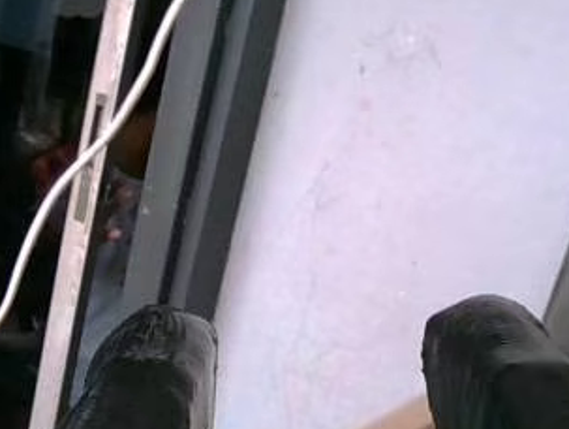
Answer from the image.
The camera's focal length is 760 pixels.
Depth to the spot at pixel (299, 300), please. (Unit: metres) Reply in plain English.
The spot at pixel (299, 300) has a depth from the camera of 0.737 m.
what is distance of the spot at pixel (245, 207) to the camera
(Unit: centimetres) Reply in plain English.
The spot at pixel (245, 207) has a depth from the camera of 77.6 cm.
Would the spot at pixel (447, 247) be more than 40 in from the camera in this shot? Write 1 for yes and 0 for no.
0
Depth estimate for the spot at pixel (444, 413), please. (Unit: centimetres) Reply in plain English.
Measured from the camera, the spot at pixel (444, 413) is 9.3 cm away.
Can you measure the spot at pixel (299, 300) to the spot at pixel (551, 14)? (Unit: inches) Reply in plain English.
The estimated distance from the spot at pixel (551, 14) to the spot at pixel (299, 300) is 13.0 in.
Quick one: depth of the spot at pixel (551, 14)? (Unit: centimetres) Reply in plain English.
From the lens, the spot at pixel (551, 14) is about 64.4 cm away.
